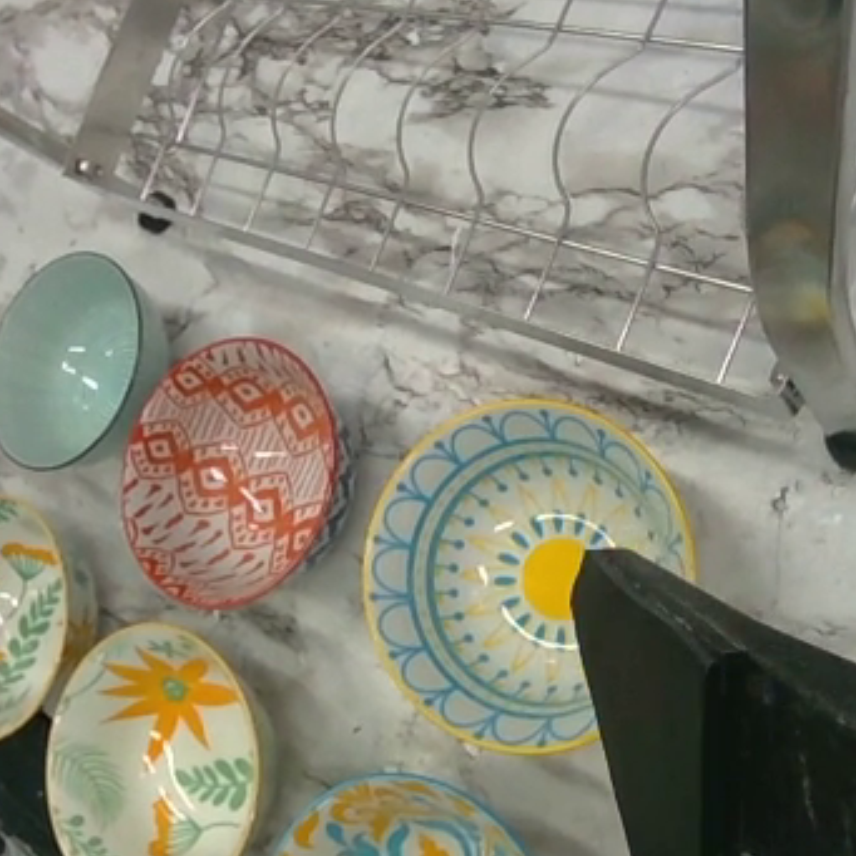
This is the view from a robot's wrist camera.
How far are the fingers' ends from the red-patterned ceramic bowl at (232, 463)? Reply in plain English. 0.330 m in a straight line.
